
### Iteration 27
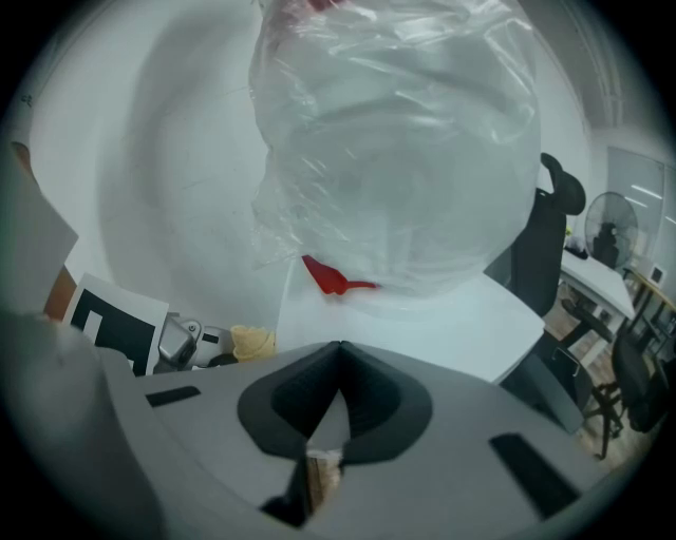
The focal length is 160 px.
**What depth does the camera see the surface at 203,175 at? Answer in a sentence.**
The surface at 203,175 appears at a camera distance of 20.8 centimeters.

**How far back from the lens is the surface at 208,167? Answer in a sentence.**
The surface at 208,167 lies at roughly 20.4 centimeters from the camera.

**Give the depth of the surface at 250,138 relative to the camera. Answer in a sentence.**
The surface at 250,138 lies at roughly 20.2 centimeters from the camera.

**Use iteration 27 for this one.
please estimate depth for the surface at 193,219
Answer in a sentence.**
The surface at 193,219 lies at roughly 23.4 centimeters from the camera.


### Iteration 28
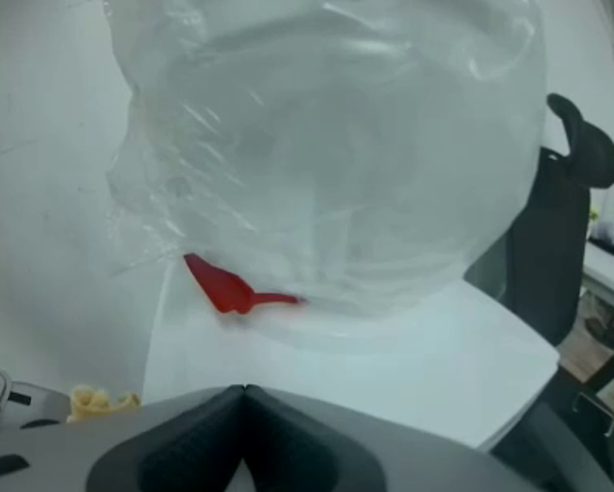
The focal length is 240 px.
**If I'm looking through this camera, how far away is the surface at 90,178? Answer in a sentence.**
The surface at 90,178 appears at a camera distance of 20.3 centimeters.


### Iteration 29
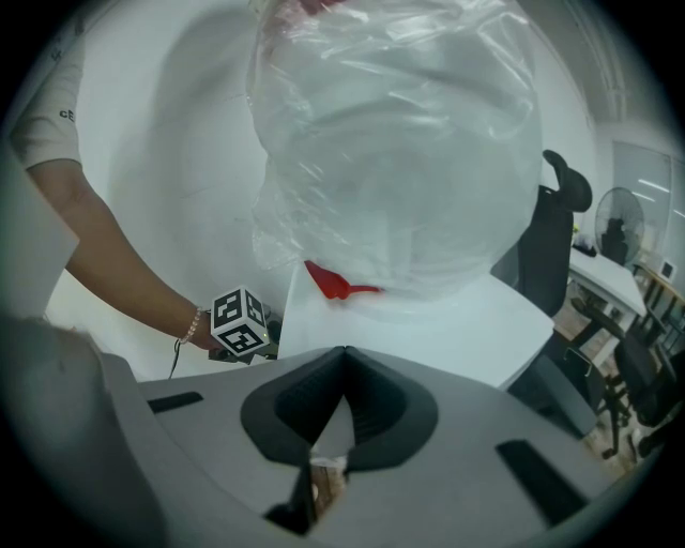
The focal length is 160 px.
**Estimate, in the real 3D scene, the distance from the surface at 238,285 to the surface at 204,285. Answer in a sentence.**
The surface at 204,285 lies at a distance from the surface at 238,285 of about 7.9 centimeters.

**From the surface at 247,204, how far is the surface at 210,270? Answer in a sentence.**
The straight-line distance between the surface at 247,204 and the surface at 210,270 is 15.5 centimeters.

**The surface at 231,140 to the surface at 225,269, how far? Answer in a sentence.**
A string stretched from the surface at 231,140 to the surface at 225,269 would measure 23.6 centimeters.

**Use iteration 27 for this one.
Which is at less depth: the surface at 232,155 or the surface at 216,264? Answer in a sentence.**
The surface at 232,155 and the surface at 216,264 differ in depth, and the closer of them is the surface at 232,155.

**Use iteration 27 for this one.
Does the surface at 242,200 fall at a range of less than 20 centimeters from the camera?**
no

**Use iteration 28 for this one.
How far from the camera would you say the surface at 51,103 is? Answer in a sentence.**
The surface at 51,103 appears at a camera distance of 16.0 centimeters.

